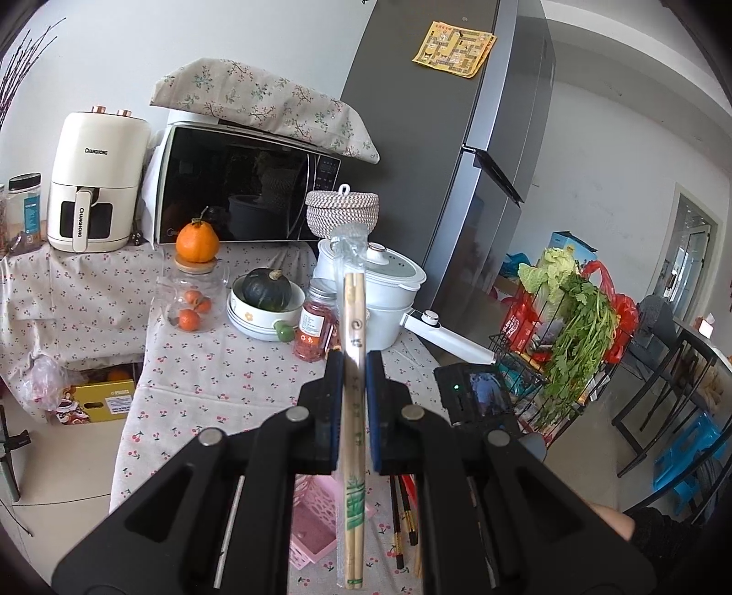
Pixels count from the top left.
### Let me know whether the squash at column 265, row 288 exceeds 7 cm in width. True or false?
true

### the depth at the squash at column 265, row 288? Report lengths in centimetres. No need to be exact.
50 cm

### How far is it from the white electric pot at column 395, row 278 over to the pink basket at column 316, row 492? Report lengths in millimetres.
376 mm

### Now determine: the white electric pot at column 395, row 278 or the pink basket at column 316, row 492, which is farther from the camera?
the white electric pot

